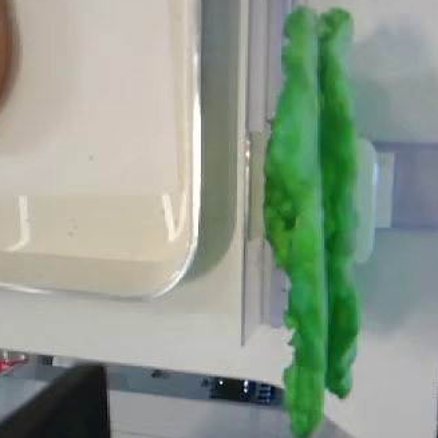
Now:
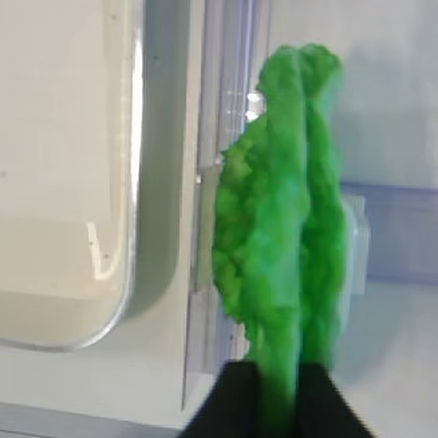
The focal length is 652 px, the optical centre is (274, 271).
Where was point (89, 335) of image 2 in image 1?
[162, 285]
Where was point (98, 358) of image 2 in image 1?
[170, 313]
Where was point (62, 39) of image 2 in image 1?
[136, 40]
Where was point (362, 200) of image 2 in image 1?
[391, 156]
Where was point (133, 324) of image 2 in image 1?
[199, 283]
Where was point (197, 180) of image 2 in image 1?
[247, 146]
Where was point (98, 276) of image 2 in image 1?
[171, 238]
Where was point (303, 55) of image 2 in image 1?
[322, 15]
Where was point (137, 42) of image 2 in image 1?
[194, 31]
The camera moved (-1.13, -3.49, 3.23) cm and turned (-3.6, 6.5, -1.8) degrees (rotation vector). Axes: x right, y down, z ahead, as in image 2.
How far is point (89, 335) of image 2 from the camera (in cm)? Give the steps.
Same point in image 1: (162, 285)
Lens distortion: small
Corrected for the turn = (162, 285) rotated by (3.6, -6.5, 1.8) degrees = (84, 239)
Disparity in y = 239 - 335 = -96 px
Pixels from centre = 239 - 271 = -32 px
Depth = (focal length * move down - pixels from centre * move ahead) / disparity = (652 * (-3.49) - (-32) * 3.23) / (-96) = (-2275.48 - (-103.36)) / (-96) = -2172.12 / (-96) = 22.6 cm
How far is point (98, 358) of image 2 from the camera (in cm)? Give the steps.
Same point in image 1: (170, 313)
Lens distortion: small
Corrected for the turn = (170, 313) rotated by (3.6, -6.5, 1.8) degrees = (92, 268)
Disparity in y = 268 - 358 = -90 px
Pixels from centre = 268 - 271 = -3 px
Depth = (focal length * move down - pixels from centre * move ahead) / disparity = (652 * (-3.49) - (-3) * 3.23) / (-90) = (-2275.48 - (-9.69)) / (-90) = -2265.79 / (-90) = 25.2 cm
